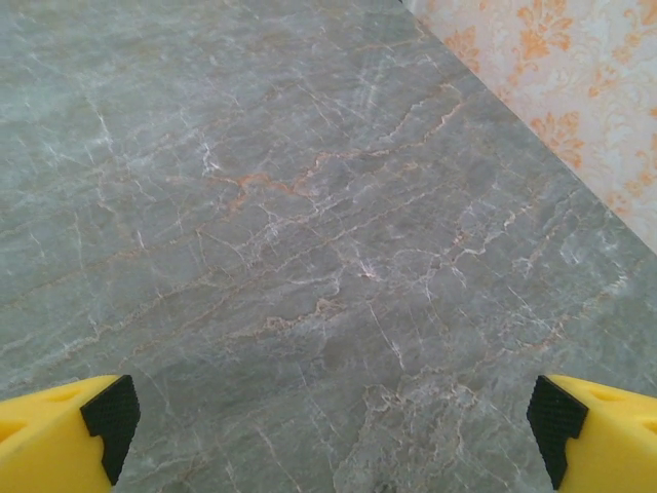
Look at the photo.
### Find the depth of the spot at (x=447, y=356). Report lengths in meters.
0.171 meters

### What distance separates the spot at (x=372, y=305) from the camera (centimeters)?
18.1 centimeters

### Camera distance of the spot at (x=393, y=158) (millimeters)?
244 millimeters

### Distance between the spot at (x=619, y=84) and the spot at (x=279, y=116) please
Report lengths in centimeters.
23.8 centimeters

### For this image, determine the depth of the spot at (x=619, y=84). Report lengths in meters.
0.278 meters

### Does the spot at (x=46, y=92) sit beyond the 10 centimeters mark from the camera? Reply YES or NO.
YES

